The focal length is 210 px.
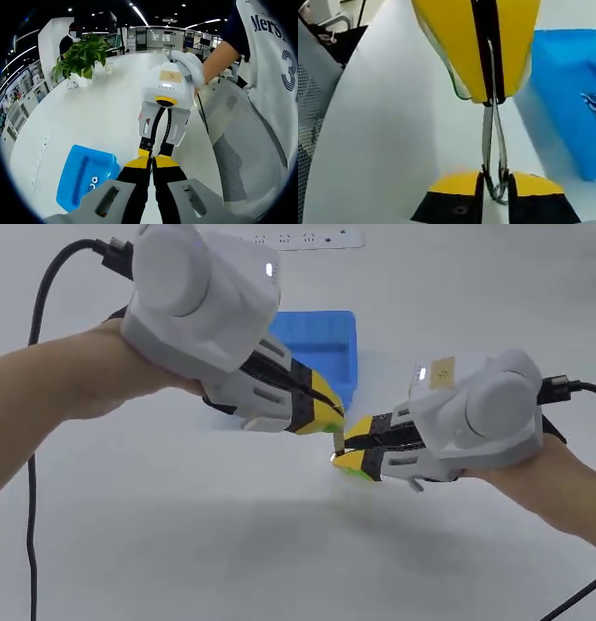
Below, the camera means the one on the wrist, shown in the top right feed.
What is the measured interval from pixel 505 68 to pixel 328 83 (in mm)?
284

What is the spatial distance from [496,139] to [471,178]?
89 millimetres

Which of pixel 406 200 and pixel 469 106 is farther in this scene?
pixel 469 106

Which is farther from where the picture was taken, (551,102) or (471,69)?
(551,102)

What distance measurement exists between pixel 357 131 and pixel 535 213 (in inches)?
7.33

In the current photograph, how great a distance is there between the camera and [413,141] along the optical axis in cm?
19.1

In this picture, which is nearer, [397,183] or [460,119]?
[397,183]

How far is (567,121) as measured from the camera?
15.3 cm

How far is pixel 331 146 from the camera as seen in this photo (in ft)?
0.638

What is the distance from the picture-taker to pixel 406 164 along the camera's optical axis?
174mm

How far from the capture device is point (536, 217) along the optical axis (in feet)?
0.216

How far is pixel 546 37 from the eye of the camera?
0.204m

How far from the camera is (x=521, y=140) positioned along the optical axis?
0.175 m

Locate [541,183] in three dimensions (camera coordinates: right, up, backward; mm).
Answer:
(42, -35, -87)

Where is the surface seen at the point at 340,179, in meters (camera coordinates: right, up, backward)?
(-0.101, -0.064, -0.168)

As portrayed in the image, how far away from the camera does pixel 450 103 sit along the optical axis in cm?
21.8

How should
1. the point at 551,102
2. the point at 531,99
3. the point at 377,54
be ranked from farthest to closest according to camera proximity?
1. the point at 377,54
2. the point at 531,99
3. the point at 551,102

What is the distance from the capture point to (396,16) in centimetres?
41.5

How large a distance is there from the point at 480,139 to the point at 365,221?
0.123 m

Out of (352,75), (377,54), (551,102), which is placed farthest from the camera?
(377,54)

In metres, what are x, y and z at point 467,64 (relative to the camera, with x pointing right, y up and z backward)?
(0.007, 0.015, -0.066)

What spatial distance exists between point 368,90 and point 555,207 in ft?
0.769
